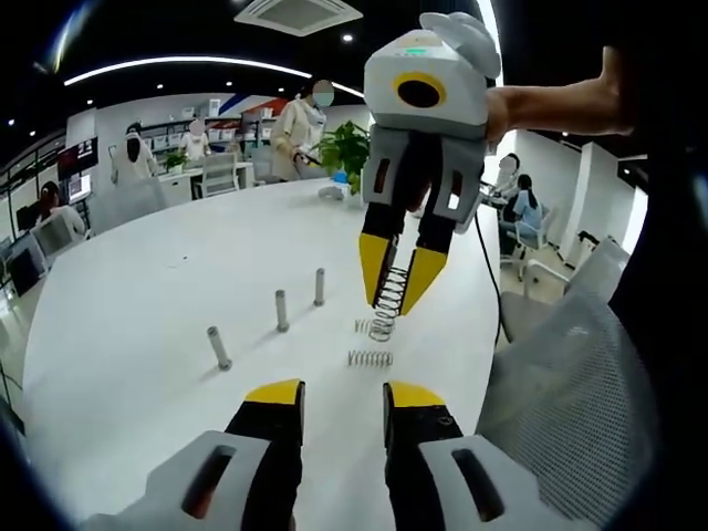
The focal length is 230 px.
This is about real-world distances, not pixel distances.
[INFO] measured distance pixel x=319, y=467 to pixel x=184, y=133: 577.7 centimeters
[INFO] pixel x=333, y=226/pixel x=268, y=430 closer to camera: Pixel x=268, y=430
[INFO] less depth (pixel x=407, y=132 vs pixel x=466, y=382): Pixel x=407, y=132
[INFO] camera range to pixel x=184, y=133: 342.5 centimeters
[INFO] pixel x=319, y=467 camera range: 15.1 centimeters
[INFO] true distance pixel x=163, y=331 to pixel x=268, y=430: 30.5 centimeters
[INFO] pixel x=163, y=331 depth: 25.1 centimeters
